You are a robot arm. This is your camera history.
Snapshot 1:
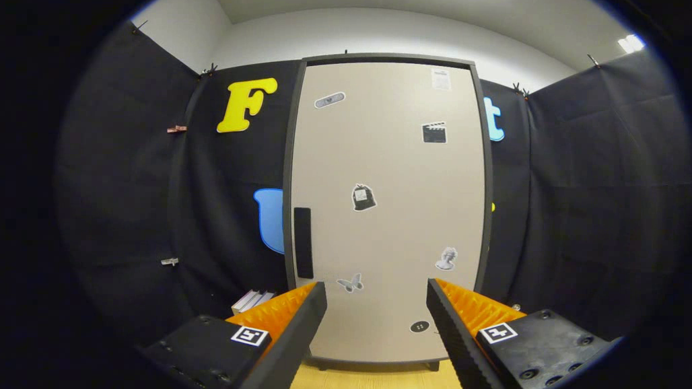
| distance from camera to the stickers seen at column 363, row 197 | 15 inches |
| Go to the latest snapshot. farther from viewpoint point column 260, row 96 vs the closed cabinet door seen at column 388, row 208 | point column 260, row 96 |
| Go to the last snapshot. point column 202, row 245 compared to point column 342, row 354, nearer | point column 342, row 354 |
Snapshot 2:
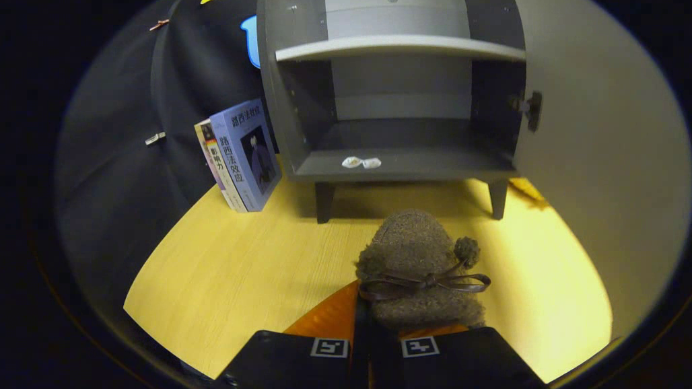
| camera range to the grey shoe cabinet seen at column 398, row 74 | 18 inches |
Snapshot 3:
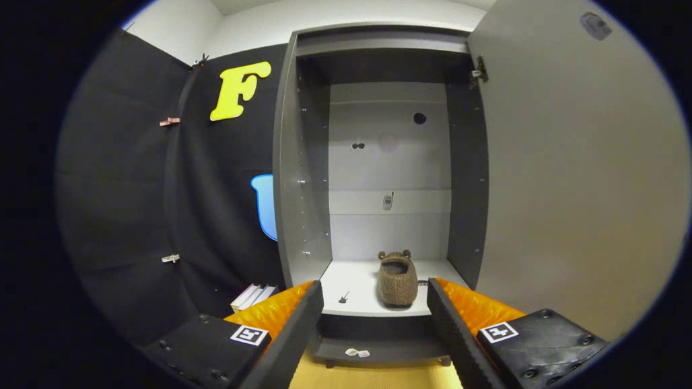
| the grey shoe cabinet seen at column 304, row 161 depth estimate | 17 inches |
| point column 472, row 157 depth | 16 inches |
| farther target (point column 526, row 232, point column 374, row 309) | point column 374, row 309 |
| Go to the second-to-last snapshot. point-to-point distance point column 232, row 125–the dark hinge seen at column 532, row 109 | 20 inches |
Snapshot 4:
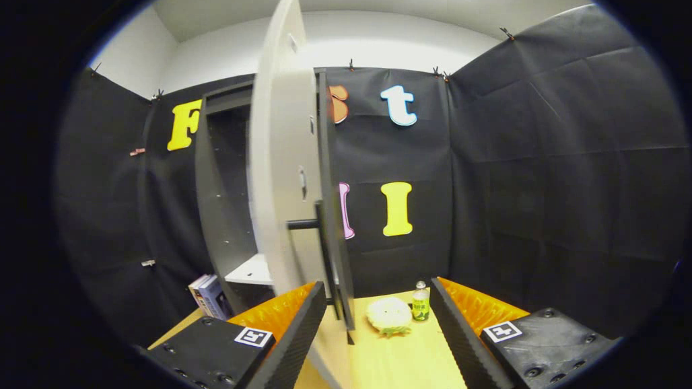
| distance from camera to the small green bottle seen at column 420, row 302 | 26 inches |
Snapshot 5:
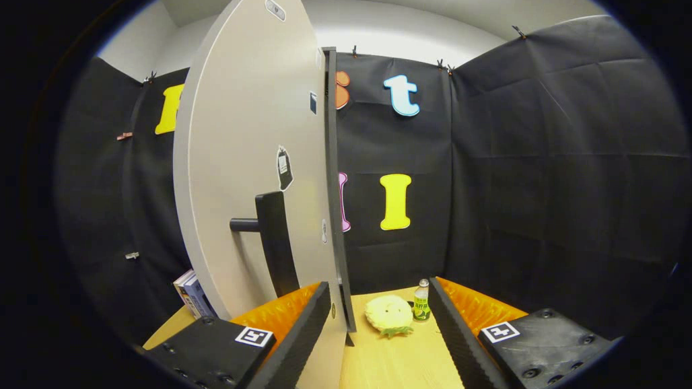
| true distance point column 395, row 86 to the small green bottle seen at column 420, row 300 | 44 inches |
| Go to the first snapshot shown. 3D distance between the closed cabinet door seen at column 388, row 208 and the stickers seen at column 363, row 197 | 2 inches |
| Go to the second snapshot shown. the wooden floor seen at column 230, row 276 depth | 13 inches |
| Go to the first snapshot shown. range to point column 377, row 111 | 14 inches |
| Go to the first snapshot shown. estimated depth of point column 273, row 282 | 34 inches |
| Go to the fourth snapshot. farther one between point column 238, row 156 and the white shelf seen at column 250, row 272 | point column 238, row 156 |
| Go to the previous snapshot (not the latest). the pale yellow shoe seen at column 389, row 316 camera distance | 26 inches |
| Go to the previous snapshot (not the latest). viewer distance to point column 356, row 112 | 37 inches |
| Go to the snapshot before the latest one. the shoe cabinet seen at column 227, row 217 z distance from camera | 26 inches |
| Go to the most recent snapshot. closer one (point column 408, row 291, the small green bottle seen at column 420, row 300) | the small green bottle seen at column 420, row 300 |
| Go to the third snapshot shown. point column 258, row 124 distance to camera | 31 inches |
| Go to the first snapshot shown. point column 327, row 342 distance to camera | 15 inches |
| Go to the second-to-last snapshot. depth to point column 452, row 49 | 38 inches |
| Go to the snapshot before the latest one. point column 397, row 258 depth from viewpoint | 41 inches |
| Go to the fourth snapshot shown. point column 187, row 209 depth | 36 inches |
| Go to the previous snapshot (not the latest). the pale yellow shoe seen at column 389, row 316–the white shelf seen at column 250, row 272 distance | 19 inches |
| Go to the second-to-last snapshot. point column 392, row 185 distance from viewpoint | 39 inches |
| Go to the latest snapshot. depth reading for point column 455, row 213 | 41 inches |
